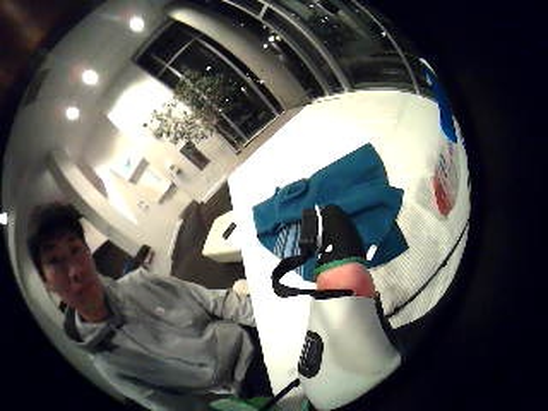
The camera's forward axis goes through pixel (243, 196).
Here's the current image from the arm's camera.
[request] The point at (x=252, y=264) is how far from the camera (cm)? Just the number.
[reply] 34.2
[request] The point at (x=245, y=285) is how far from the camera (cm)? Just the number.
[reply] 65.4
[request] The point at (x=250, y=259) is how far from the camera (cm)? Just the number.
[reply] 35.8
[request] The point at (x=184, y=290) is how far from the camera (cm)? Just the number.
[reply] 37.6
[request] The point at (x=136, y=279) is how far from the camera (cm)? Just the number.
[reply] 31.5
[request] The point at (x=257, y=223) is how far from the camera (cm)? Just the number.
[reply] 38.4
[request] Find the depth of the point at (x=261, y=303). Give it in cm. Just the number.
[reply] 24.4
